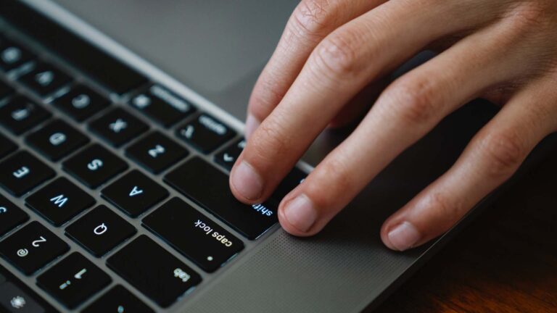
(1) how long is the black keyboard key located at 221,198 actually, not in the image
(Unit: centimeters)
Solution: 3.7 cm.
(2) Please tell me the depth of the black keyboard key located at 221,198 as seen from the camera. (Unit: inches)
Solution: 13.4 in.
